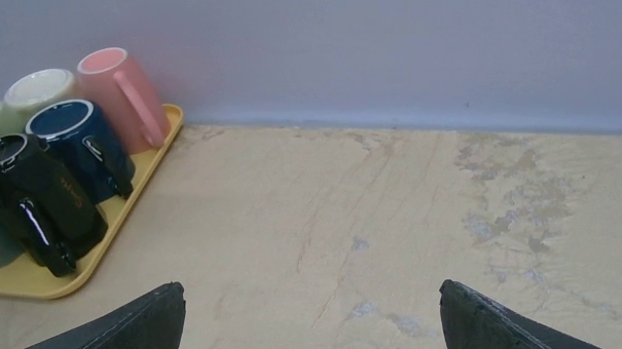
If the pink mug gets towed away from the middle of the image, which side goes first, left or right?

left

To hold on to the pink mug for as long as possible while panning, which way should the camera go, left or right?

left

